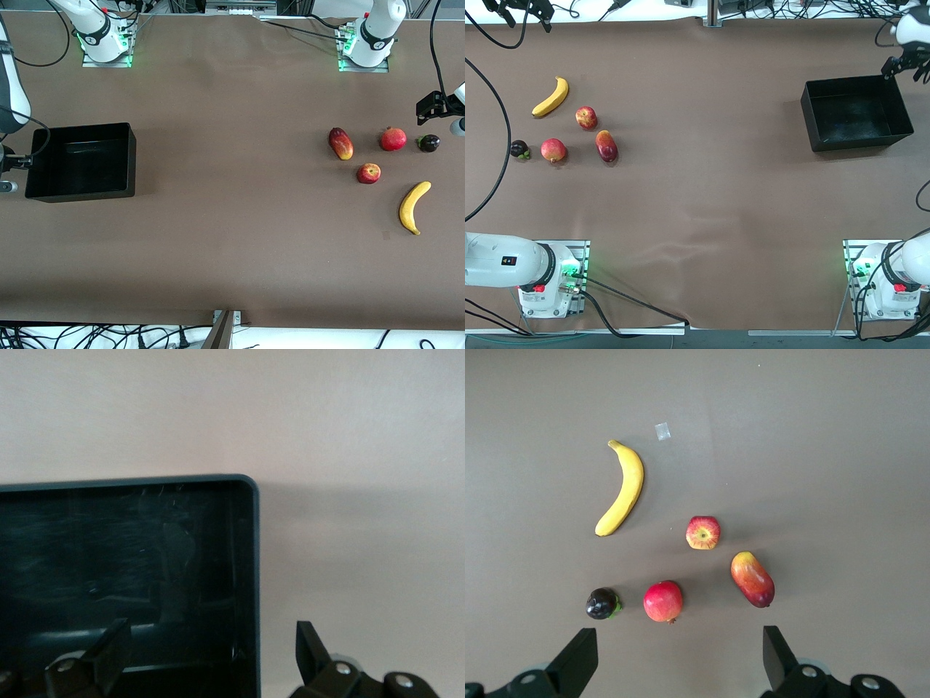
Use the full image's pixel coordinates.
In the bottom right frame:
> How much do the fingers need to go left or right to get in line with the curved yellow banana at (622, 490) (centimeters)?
Left 13.8 centimeters
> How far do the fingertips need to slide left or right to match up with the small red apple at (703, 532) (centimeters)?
Right 1.7 centimeters
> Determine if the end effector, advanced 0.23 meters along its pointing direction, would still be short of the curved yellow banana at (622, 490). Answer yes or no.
Yes
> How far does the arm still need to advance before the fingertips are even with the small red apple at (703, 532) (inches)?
14.0 inches
